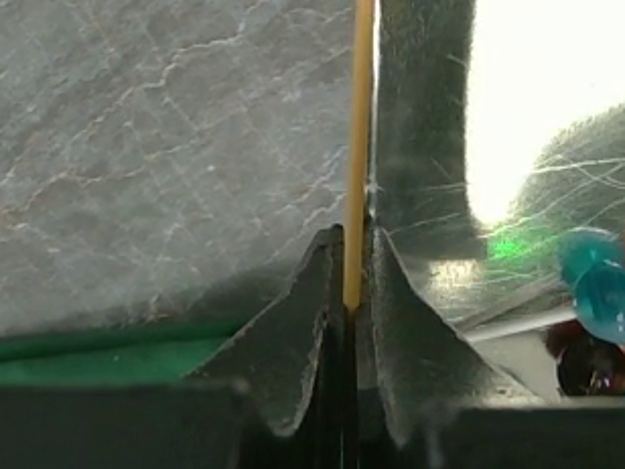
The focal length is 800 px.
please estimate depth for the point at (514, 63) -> About 6.2in.
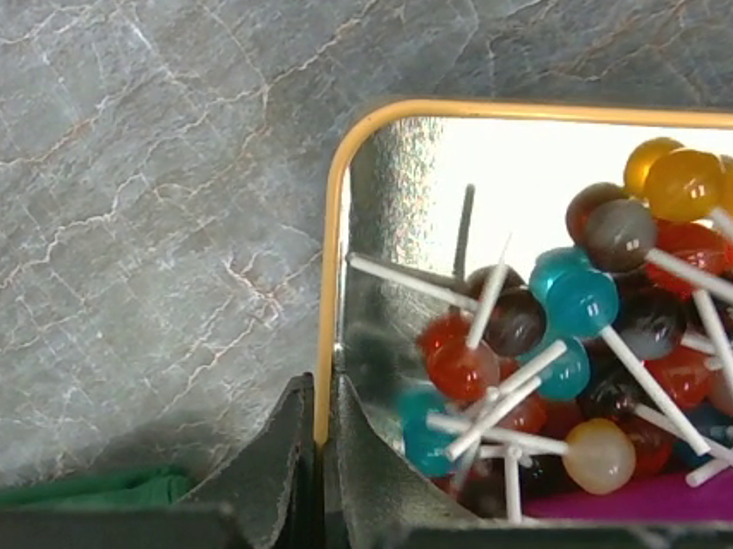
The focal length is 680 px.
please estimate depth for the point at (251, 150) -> About 7.0in.
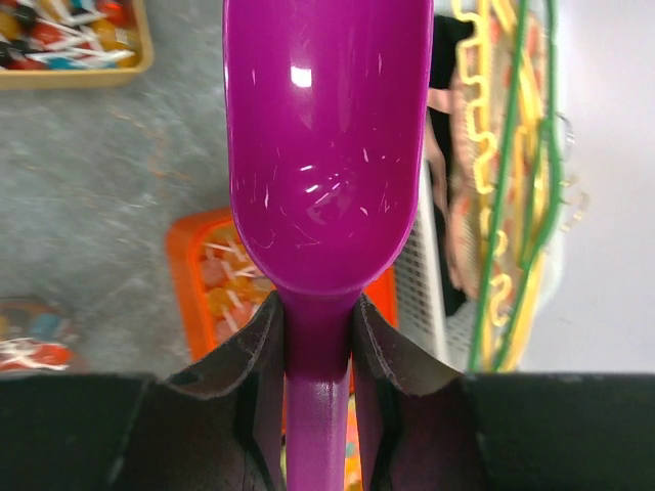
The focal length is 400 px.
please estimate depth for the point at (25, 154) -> About 9.7in.
